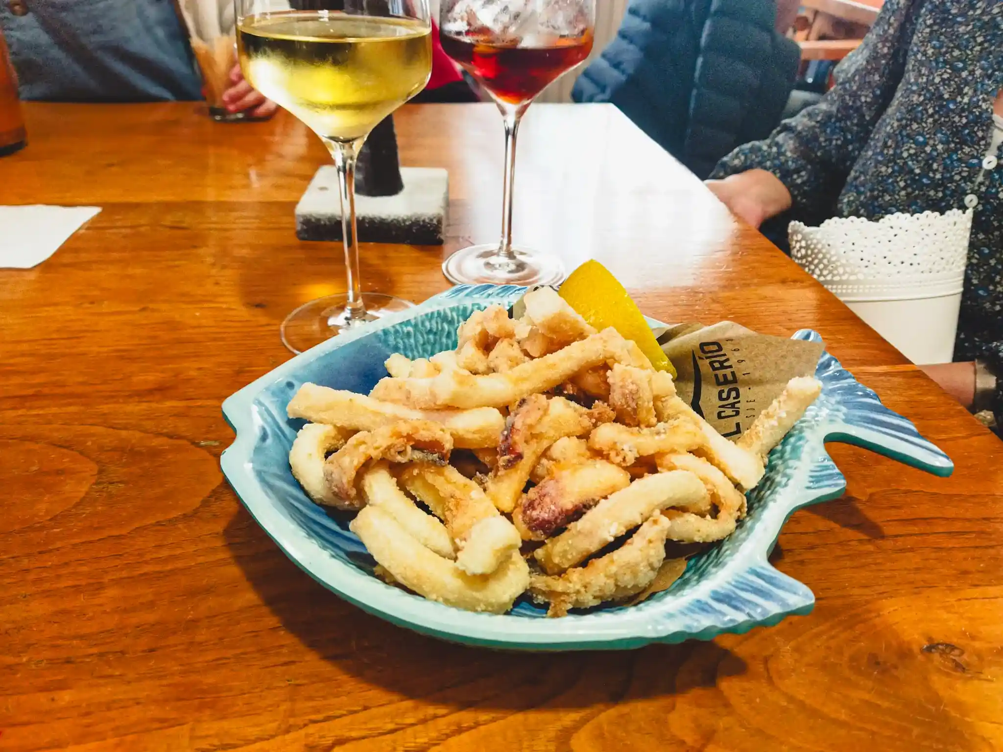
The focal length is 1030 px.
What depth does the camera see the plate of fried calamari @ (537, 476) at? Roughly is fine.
Depth: 44 centimeters.
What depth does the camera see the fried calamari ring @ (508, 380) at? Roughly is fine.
Depth: 46 centimeters.
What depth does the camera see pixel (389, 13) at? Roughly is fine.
Depth: 59 centimeters.
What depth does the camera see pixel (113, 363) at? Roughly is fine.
Depth: 62 centimeters.
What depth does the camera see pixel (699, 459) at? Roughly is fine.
Depth: 44 centimeters.
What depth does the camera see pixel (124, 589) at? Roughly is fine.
Depth: 45 centimeters.
